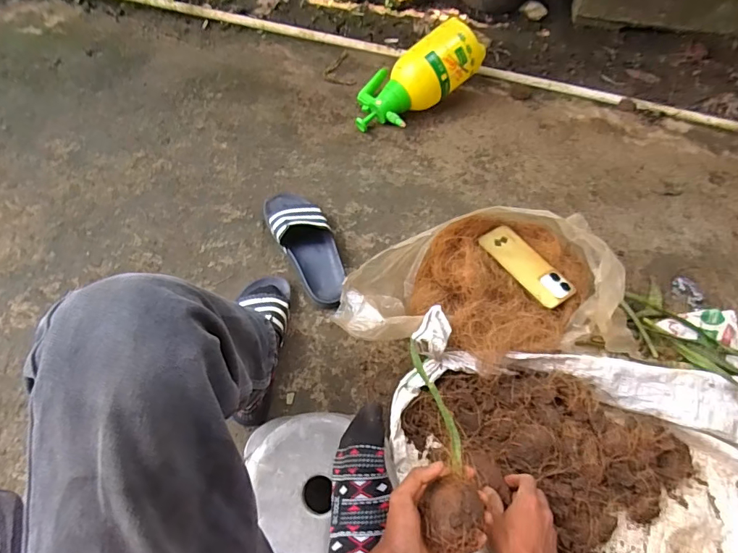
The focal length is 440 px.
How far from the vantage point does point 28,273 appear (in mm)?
752

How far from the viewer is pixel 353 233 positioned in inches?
34.21

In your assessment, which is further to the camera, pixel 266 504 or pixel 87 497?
pixel 266 504

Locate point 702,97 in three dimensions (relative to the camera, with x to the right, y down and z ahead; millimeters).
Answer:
(745, -405, 1086)

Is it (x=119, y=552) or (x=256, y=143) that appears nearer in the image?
(x=119, y=552)

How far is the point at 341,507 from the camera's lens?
506mm

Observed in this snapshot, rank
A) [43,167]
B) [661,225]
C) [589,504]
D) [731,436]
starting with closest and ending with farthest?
1. [589,504]
2. [731,436]
3. [43,167]
4. [661,225]

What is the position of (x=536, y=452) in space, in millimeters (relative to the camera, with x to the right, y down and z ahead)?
(235, 251, 662)

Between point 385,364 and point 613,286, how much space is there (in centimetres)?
35.7

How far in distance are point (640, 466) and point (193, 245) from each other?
81.0cm

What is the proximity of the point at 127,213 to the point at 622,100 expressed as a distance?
1.106 m

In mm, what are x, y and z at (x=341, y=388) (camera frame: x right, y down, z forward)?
(-49, 187, 738)

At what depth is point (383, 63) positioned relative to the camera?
1074 millimetres

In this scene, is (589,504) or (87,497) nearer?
(87,497)

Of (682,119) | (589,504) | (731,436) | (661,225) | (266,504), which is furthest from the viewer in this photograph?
(682,119)

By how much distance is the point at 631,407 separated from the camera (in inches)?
29.10

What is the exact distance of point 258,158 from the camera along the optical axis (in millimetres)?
915

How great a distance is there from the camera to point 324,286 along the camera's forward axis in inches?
31.01

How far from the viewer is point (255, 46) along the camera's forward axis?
3.442ft

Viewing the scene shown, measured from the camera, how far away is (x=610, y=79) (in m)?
1.099

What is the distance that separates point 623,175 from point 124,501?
1.058 m

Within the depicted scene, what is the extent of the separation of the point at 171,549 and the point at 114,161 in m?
0.848

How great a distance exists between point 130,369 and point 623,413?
75.2 centimetres
